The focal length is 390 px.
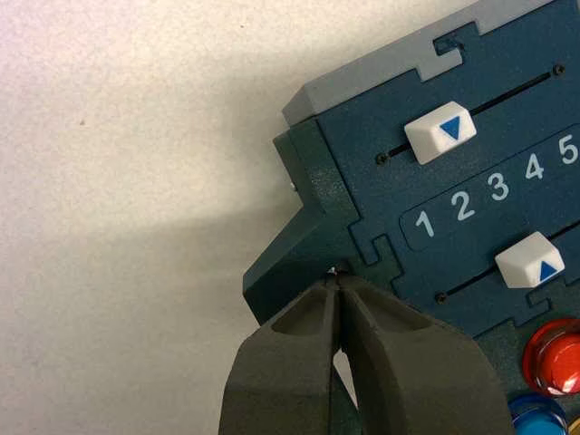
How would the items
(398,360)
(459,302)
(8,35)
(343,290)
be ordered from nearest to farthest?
1. (398,360)
2. (343,290)
3. (459,302)
4. (8,35)

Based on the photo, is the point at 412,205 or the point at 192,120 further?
the point at 192,120

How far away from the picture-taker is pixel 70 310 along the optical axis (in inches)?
8.14

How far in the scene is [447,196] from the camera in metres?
0.135

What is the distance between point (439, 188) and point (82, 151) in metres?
0.165

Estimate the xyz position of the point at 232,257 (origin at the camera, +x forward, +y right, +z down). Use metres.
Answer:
(0.211, -0.030, 0.022)

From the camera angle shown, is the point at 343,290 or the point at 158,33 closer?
the point at 343,290

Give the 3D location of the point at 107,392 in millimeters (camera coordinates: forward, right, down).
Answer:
(216, -99, 95)

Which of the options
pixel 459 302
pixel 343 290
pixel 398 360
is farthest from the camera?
pixel 459 302

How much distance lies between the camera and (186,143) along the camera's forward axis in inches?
7.83

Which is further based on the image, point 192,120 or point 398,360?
point 192,120

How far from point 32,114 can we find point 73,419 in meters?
0.160

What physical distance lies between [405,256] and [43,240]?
0.174 meters

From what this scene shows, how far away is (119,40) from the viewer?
18.8 cm

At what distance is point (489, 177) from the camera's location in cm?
13.6

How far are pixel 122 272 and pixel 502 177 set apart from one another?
18.1cm

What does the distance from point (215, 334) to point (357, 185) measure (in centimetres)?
13.0

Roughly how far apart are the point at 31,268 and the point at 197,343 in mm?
91

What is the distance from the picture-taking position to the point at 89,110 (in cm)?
19.2

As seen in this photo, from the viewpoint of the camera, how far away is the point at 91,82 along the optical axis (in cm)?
19.0

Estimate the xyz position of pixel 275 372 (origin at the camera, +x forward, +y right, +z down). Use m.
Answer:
(0.073, -0.003, 0.029)

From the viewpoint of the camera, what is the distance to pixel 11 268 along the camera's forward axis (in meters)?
0.200

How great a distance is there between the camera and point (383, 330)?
88 millimetres
